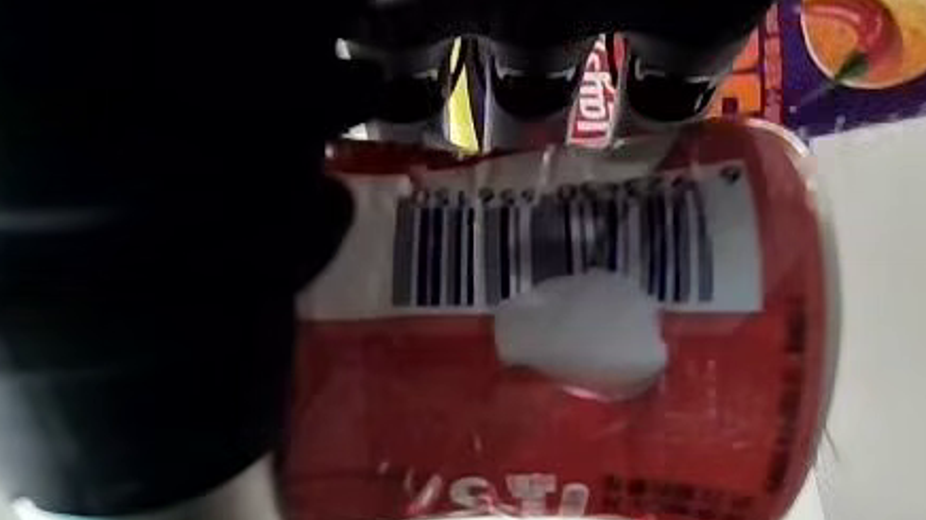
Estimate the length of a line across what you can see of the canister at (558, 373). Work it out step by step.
Actual span ≈ 5.9 cm
Endpoints: (557, 146), (560, 514)
Apparent span = √((560 − 557)² + (514 − 146)²) = 368 px
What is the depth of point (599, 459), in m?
0.096
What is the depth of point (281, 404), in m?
0.071
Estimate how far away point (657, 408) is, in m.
0.094
